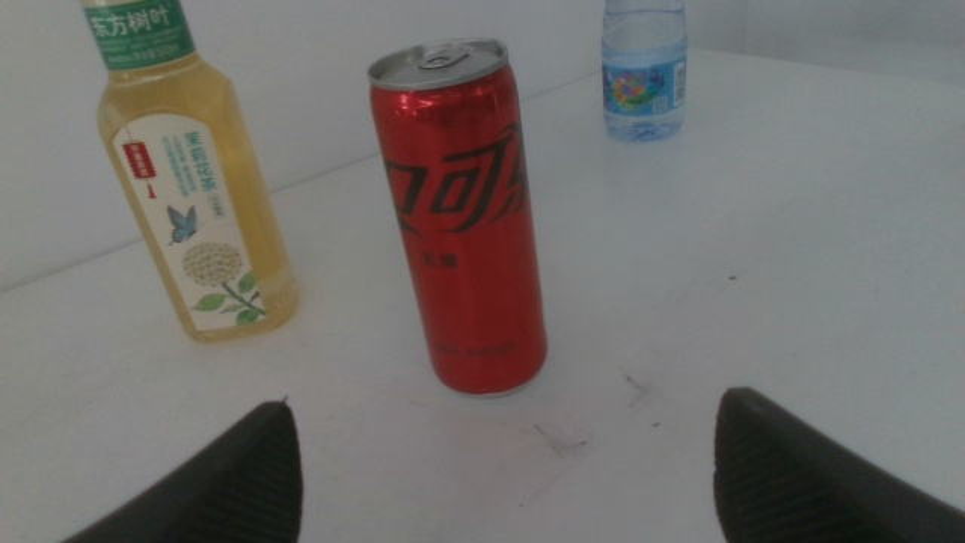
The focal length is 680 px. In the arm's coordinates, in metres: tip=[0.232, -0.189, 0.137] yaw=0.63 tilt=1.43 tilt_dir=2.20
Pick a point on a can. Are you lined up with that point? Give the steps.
Can: pixel (459, 219)
Where the gripper would land if lowered straight down: below the picture
Offset right in the picture ≈ -0.013 m
Offset up in the picture ≈ 0.143 m
Picture right, in the arm's axes = (cos(yaw), sin(yaw)) = (cos(0.63), sin(0.63)) = (0.808, 0.589)
Picture up, in the arm's axes = (-sin(yaw), cos(yaw)) = (-0.589, 0.808)
Move = offset right × picture right + offset up × picture up = -0.013 × (0.808, 0.589) + 0.143 × (-0.589, 0.808) = (-0.095, 0.108) m
Goal = tip + move = (0.232, -0.189) + (-0.095, 0.108) = (0.137, -0.081) m
Distance to move = √((-0.095)² + 0.108²) = 0.144 m
Lined up (within 0.02 m)? 0.144 ≥ 0.02, so no
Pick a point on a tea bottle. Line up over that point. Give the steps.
Tea bottle: pixel (190, 180)
Where the gripper would land if lowered straight down: below the picture
Offset right in the picture ≈ -0.141 m
Offset up in the picture ≈ 0.217 m
Picture right, in the arm's axes = (cos(yaw), sin(yaw)) = (cos(0.63), sin(0.63)) = (0.808, 0.589)
Picture up, in the arm's axes = (-sin(yaw), cos(yaw)) = (-0.589, 0.808)
Move = offset right × picture right + offset up × picture up = -0.141 × (0.808, 0.589) + 0.217 × (-0.589, 0.808) = (-0.242, 0.092) m
Goal = tip + move = (0.232, -0.189) + (-0.242, 0.092) = (-0.010, -0.097) m
Distance to move = √((-0.242)² + 0.092²) = 0.259 m
Lined up before the move (within 0.02 m)? 0.259 ≥ 0.02, so no
